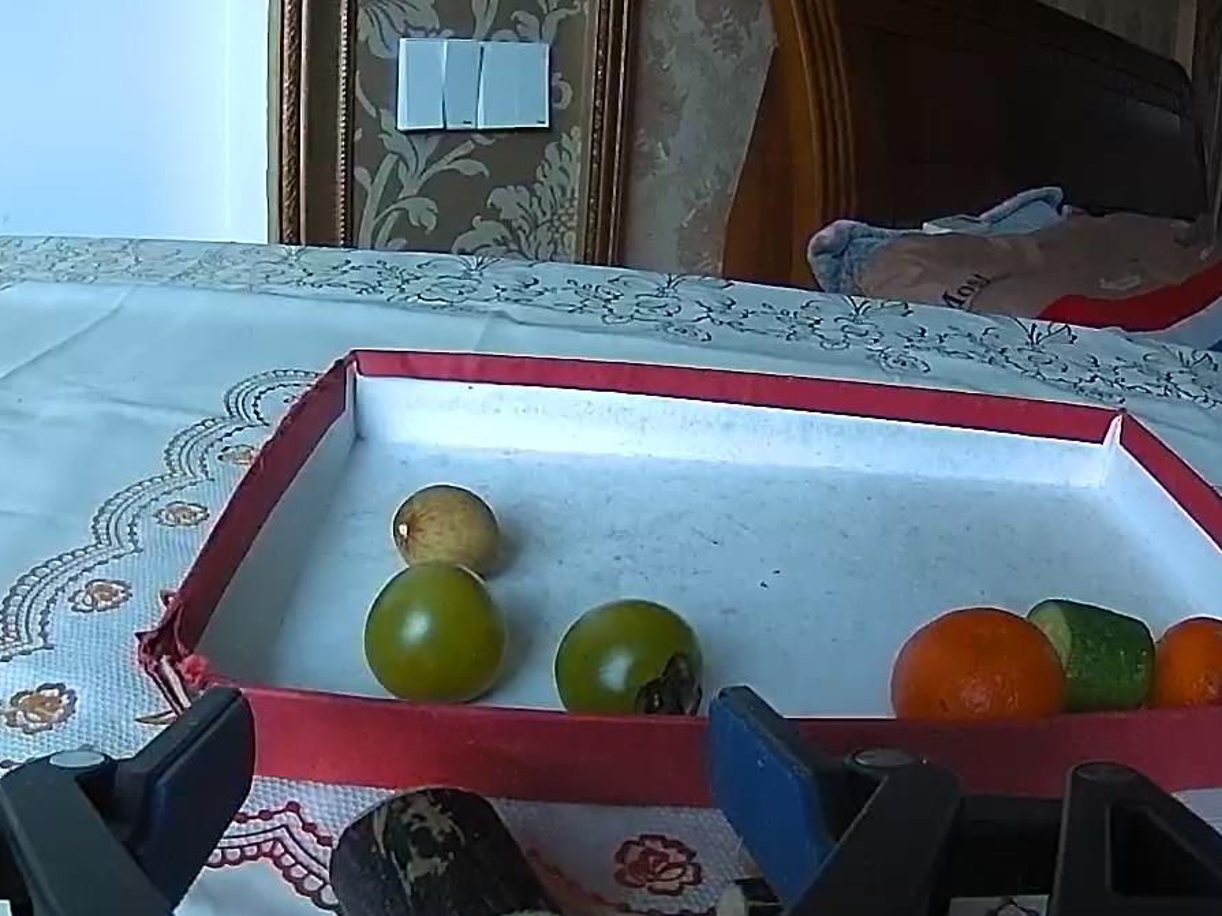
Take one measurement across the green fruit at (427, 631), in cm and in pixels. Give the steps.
Real span ~ 3.3 cm
Edge pixels: (365, 631), (504, 631)
Span in the image = 504 - 365 = 139 px
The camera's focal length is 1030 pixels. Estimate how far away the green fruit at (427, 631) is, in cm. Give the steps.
Distance from the camera = focal length * real span / span in the image = 1030 * 3.3 / 139 = 24.5 cm
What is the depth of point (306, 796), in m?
0.215
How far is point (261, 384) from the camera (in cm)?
43.7
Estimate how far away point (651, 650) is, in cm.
22.4
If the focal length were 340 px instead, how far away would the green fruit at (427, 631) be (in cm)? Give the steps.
Distance from the camera = focal length * real span / span in the image = 340 * 3.3 / 139 = 8.1 cm
